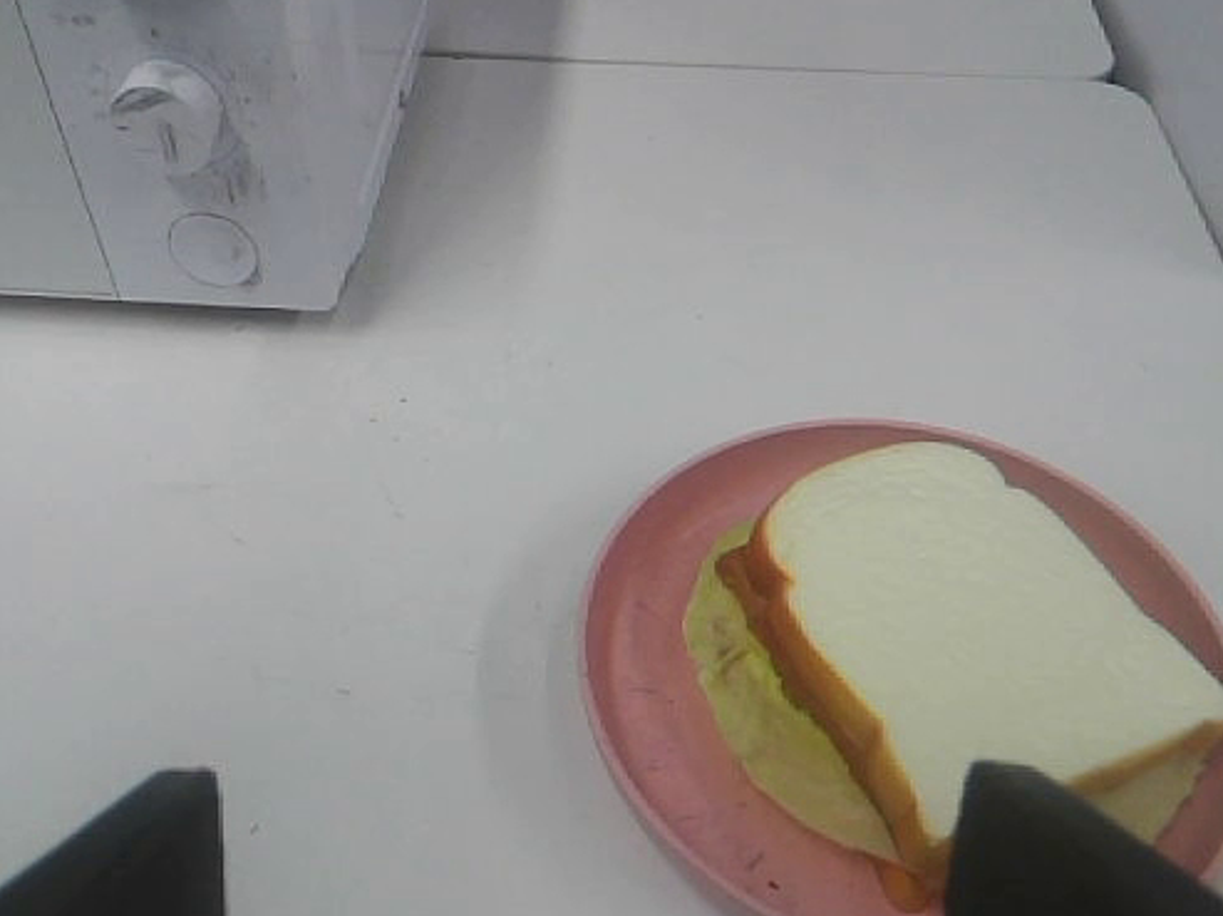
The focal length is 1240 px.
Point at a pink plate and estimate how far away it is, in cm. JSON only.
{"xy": [668, 755], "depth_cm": 39.9}
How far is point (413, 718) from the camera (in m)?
0.414
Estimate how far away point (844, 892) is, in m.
0.370
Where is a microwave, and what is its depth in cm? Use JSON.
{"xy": [167, 145], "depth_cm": 44.8}
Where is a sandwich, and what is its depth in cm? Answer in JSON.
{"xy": [911, 624], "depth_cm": 37.7}
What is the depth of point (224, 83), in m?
0.446
